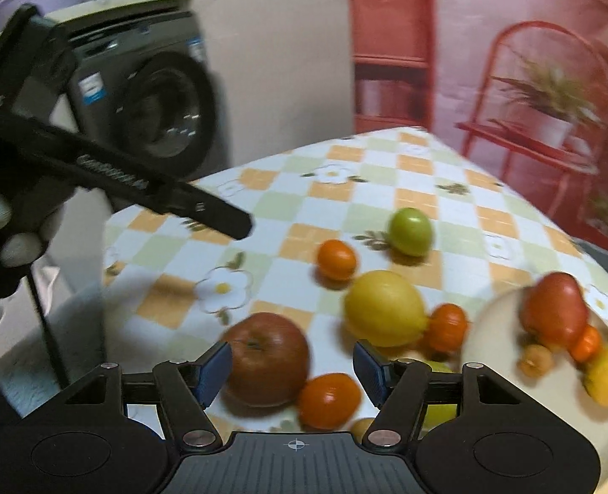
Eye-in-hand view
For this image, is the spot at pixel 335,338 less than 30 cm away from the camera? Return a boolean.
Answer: True
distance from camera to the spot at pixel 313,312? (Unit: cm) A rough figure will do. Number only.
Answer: 26
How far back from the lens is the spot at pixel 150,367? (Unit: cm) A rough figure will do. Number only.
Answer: 23
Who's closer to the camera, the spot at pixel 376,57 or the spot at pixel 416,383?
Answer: spot at pixel 416,383
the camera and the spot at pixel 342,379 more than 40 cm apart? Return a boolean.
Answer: False
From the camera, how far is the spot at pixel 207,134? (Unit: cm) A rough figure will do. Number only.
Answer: 114
